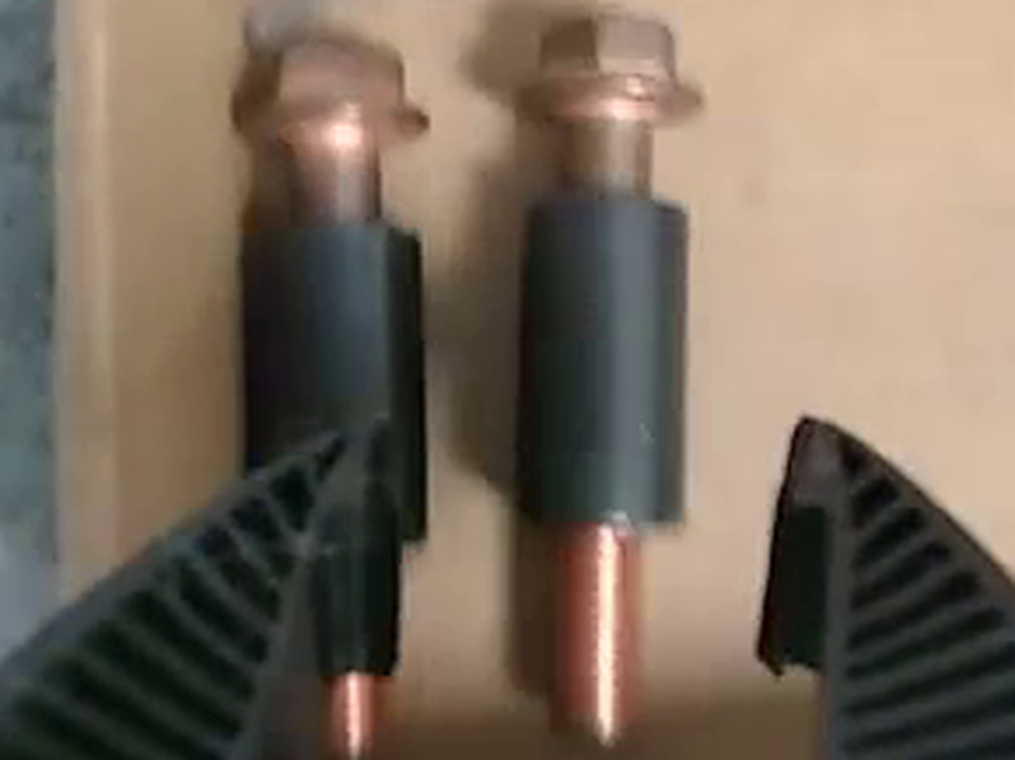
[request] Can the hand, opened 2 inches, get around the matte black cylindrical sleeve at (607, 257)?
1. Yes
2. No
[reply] 1.
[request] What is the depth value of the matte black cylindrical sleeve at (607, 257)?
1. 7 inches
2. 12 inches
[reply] 1.
